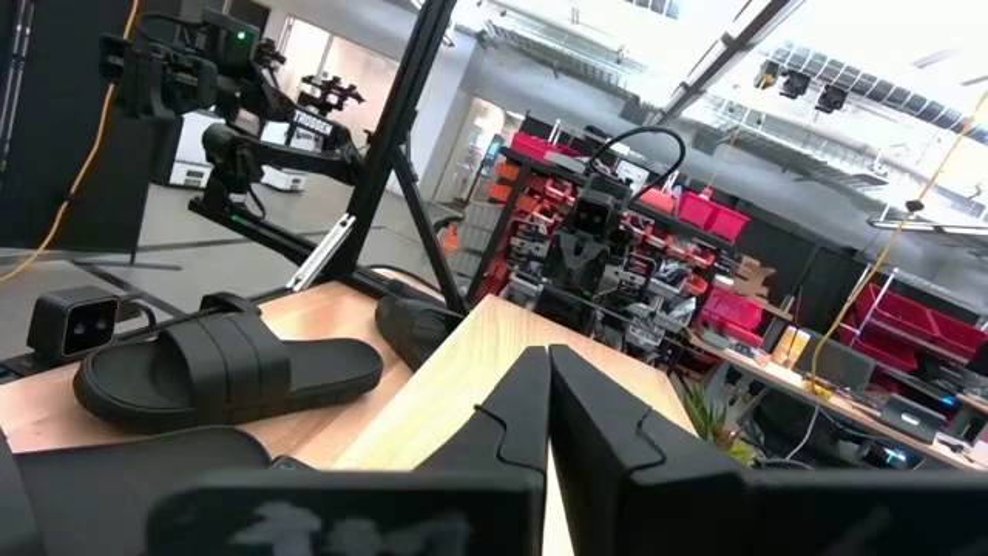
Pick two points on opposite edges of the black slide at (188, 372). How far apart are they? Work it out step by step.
Actual size ≈ 24.9 cm
Opposite edges: (74, 385), (376, 353)
Apparent size = √((376 − 74)² + (385 − 353)²) = 304 px
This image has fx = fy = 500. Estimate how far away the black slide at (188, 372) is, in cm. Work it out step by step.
Depth = focal length × actual size ÷ apparent size = 500 × 24.9 ÷ 304 = 41.0 cm
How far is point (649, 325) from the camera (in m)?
2.299
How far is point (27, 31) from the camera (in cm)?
178.8
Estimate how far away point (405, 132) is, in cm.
74.7
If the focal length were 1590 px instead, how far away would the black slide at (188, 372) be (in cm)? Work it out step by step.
Depth = focal length × actual size ÷ apparent size = 1590 × 24.9 ÷ 304 = 130.2 cm
